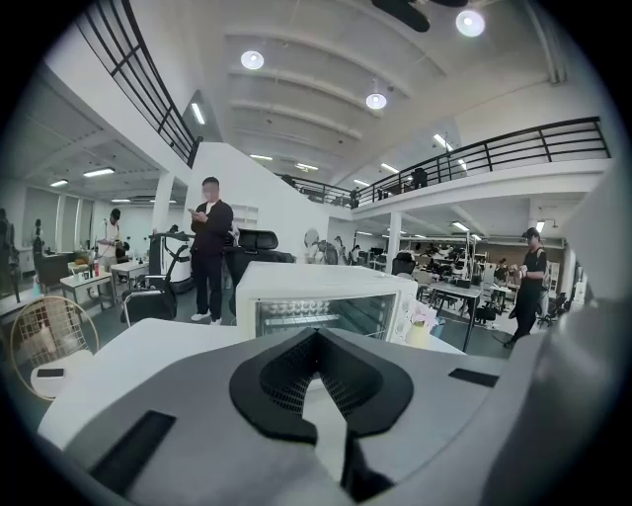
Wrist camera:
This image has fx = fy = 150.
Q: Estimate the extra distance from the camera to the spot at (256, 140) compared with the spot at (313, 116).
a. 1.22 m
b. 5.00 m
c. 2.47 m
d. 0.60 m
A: a.
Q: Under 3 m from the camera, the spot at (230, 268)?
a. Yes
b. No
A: a.
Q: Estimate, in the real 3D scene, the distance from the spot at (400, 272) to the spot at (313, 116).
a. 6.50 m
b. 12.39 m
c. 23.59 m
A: a.
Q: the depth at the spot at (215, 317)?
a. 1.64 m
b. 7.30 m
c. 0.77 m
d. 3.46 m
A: a.
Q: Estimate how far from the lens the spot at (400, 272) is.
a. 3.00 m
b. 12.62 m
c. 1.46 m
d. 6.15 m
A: a.
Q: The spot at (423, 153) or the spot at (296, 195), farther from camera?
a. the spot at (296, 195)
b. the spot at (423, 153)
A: b.
